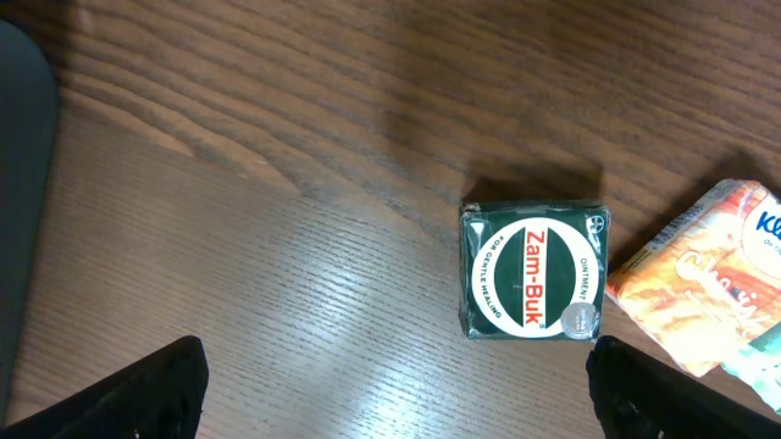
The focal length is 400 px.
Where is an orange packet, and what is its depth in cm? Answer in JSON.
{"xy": [696, 288], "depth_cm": 16.6}
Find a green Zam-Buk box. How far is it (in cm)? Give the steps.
Position in the image: (532, 243)
Opposite edges: (461, 270), (605, 270)
Apparent size = 605 - 461 = 144 px
Physical size ≈ 6.2 cm
Distance from the camera = focal length * physical size / apparent size = 400 * 6.2 / 144 = 17.2 cm
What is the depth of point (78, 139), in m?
0.214
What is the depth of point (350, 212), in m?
0.205
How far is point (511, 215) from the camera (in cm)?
17.1
